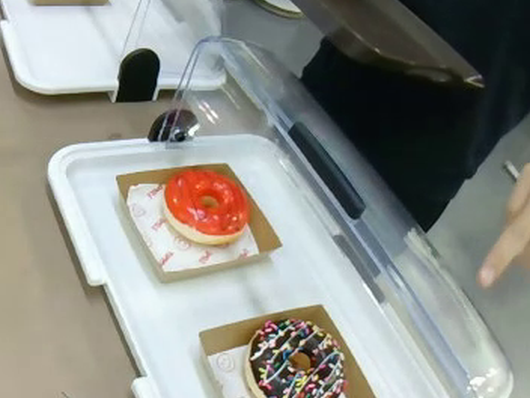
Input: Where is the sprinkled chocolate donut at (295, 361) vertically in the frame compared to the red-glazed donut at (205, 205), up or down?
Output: down
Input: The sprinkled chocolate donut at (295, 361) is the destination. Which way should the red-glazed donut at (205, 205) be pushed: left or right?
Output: right
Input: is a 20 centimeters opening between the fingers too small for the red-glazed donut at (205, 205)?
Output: no
